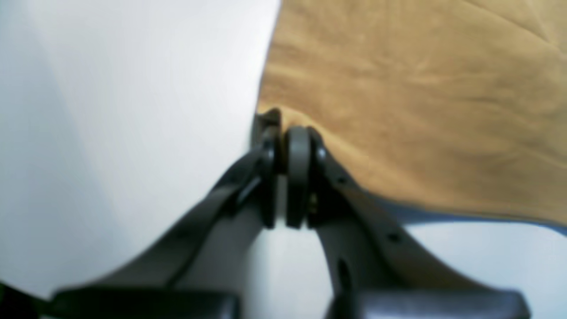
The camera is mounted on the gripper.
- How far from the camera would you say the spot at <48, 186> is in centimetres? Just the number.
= 13.5
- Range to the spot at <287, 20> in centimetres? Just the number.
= 16.0
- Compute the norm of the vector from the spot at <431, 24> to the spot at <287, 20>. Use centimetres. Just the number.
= 11.0
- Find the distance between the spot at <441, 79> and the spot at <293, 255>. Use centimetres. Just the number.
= 16.5
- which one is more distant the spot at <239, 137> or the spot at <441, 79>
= spot at <441, 79>
